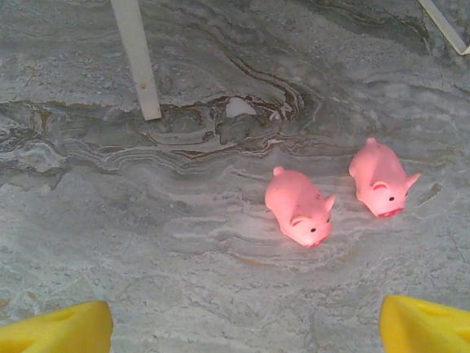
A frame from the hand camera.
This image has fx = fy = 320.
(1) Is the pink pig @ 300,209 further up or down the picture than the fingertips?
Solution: up
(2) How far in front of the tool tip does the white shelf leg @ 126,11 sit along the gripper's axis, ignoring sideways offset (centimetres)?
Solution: 10.1
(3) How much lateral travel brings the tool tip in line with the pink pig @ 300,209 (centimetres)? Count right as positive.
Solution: +3.3
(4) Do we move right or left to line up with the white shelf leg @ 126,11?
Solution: left
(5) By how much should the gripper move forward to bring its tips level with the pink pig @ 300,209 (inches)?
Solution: 3.5
